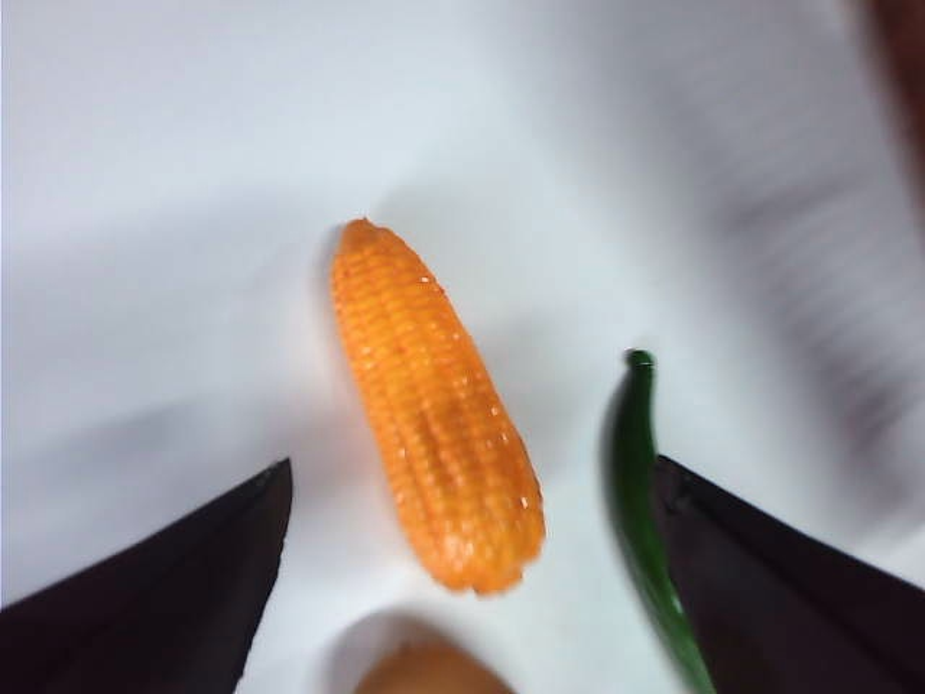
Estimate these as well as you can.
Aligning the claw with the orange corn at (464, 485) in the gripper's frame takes 3 mm left and 36 mm down.
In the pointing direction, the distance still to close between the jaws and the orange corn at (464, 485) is 55 mm.
